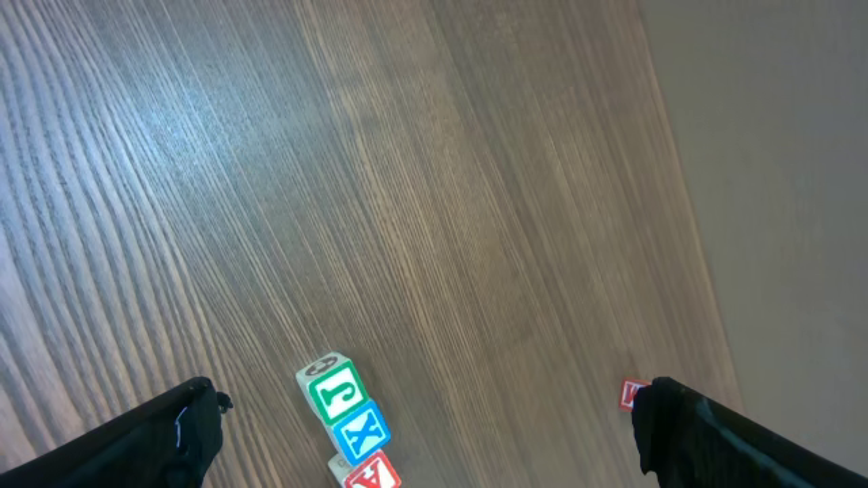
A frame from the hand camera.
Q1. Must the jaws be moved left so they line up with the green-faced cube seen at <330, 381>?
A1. Yes

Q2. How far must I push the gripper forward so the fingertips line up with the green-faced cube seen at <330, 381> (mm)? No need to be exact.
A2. ~125 millimetres

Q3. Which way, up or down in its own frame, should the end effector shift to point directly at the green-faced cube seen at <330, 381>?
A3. Down

